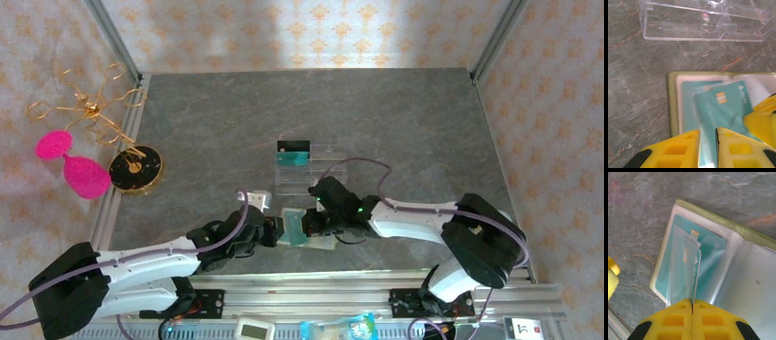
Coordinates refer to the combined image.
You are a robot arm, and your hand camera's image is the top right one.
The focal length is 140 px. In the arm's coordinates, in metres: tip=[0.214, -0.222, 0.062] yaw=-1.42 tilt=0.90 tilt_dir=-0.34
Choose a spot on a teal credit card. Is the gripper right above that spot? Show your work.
Teal credit card: pixel (723, 105)
Going straight down, the gripper lands at: (681, 133)
Error right in the image ≈ 0.039 m
Error up in the image ≈ 0.029 m
Image right, in the arm's axes = (cos(yaw), sin(yaw)) = (cos(-1.42), sin(-1.42)) = (0.150, -0.989)
Image up, in the arm's axes = (-sin(yaw), cos(yaw)) = (0.989, 0.150)
Move = error right × image right + error up × image up = 0.039 × (0.150, -0.989) + 0.029 × (0.989, 0.150) = (0.035, -0.034) m
Goal = tip + move = (0.214, -0.222) + (0.035, -0.034) = (0.249, -0.256) m
Distance to move = √(0.035² + (-0.034)²) = 0.049 m
Lined up (within 0.02 m)? 0.049 ≥ 0.02, so no
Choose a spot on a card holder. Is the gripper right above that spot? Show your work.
Card holder: pixel (670, 105)
Going straight down, the gripper lands at: (681, 133)
Error right in the image ≈ -0.014 m
Error up in the image ≈ 0.027 m
Image right, in the arm's axes = (cos(yaw), sin(yaw)) = (cos(-1.42), sin(-1.42)) = (0.150, -0.989)
Image up, in the arm's axes = (-sin(yaw), cos(yaw)) = (0.989, 0.150)
Move = error right × image right + error up × image up = -0.014 × (0.150, -0.989) + 0.027 × (0.989, 0.150) = (0.025, 0.018) m
Goal = tip + move = (0.214, -0.222) + (0.025, 0.018) = (0.239, -0.204) m
Distance to move = √(0.025² + 0.018²) = 0.031 m
Lined up (within 0.02 m)? 0.031 ≥ 0.02, so no
